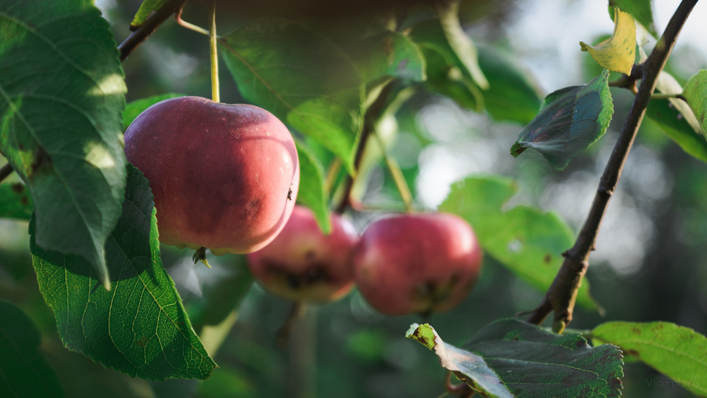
Q1. Tell me the distance between the camera and the blurred apple located at <416, 263>. Use m.
A1. I'd estimate 0.259 m.

Q2. Tell me the distance between the camera and the green leaf located at <131, 302>. Use m.
A2. I'd estimate 0.146 m.

Q3. Tell me the distance between the camera and point <50, 10>. Use m.
A3. I'd estimate 0.133 m.

